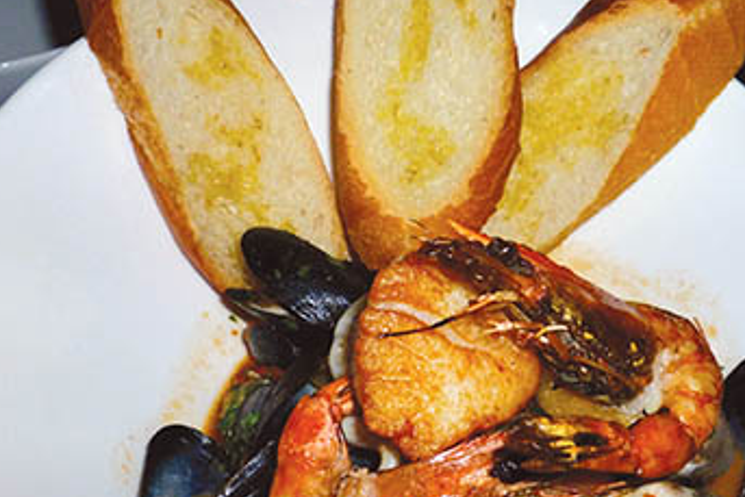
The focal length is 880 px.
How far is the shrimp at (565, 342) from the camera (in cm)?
26.2
